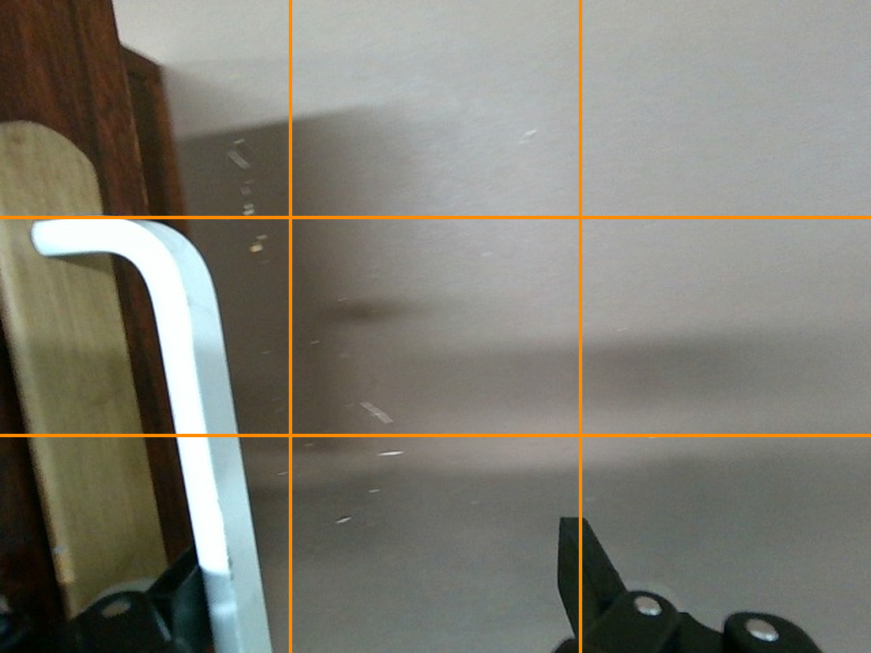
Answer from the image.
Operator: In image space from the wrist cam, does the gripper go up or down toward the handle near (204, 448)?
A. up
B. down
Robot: A.
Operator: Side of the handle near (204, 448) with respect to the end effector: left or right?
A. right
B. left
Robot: B.
